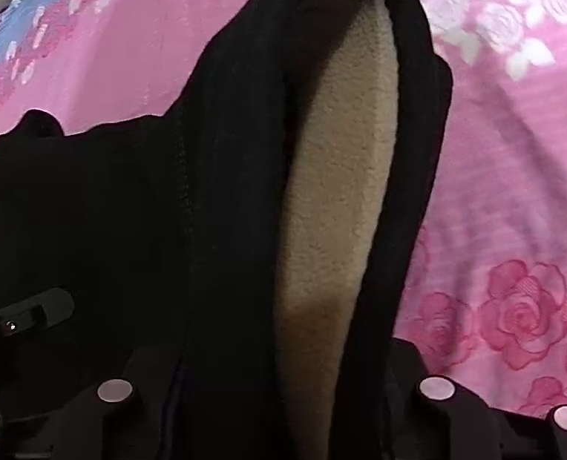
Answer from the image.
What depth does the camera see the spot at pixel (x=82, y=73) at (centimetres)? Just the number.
40.1
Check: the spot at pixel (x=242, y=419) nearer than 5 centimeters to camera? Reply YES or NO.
NO.
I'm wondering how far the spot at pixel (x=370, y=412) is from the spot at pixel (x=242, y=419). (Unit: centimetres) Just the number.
2.3
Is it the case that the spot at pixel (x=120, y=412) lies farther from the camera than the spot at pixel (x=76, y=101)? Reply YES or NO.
NO.
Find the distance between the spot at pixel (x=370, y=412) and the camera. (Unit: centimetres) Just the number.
7.6
